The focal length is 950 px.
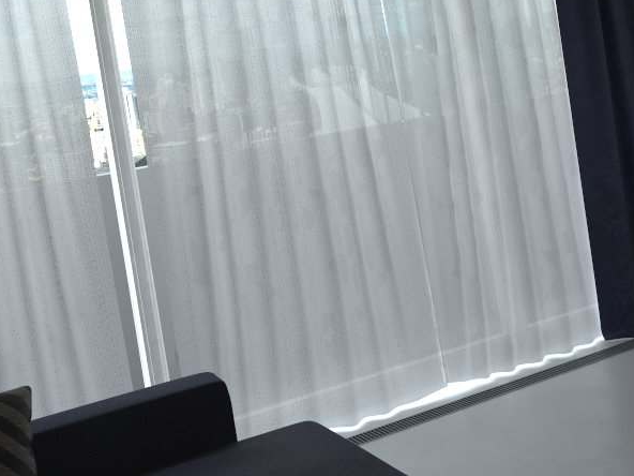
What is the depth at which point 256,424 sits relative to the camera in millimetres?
3914

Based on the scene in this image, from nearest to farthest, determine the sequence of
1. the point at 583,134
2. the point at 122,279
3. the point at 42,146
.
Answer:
the point at 42,146, the point at 122,279, the point at 583,134

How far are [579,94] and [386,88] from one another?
1038 mm

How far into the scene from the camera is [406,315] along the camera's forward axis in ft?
13.5

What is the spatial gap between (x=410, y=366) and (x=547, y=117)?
1.31 meters

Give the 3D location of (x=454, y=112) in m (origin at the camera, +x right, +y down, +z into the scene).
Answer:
(0.61, -0.55, 4.15)

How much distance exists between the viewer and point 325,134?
396cm

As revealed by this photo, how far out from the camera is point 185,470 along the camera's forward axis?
116 inches

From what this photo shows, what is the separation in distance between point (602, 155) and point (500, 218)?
66 cm

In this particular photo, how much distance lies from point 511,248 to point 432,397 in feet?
2.46

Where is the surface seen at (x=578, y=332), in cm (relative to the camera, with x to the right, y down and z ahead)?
(124, 45, 450)

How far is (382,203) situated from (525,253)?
29.4 inches

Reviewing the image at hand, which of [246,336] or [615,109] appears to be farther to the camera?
[615,109]

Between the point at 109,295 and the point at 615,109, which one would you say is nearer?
the point at 109,295

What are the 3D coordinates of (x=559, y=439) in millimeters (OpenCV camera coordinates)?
(875, 716, 3496)

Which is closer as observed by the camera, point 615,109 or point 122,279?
point 122,279

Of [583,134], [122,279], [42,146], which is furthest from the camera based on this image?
[583,134]

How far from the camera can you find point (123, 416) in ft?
10.1

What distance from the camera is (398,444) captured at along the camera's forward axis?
3.76m

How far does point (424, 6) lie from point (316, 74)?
0.58 m

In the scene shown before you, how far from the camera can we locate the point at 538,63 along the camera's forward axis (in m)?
4.34

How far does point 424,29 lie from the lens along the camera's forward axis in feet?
13.3

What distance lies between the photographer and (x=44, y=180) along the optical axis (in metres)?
3.53
